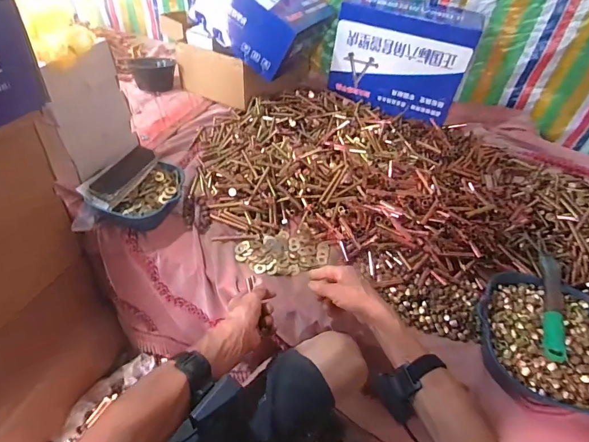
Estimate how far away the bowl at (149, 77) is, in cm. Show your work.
Opposite edges: (128, 65), (176, 65)
True size ~ 15.8 cm
Size in pixels = 176 - 128 = 48 px
Focal length ~ 380 px
Depth = focal length * true size / size in pixels = 380 * 15.8 / 48 = 125.1 cm
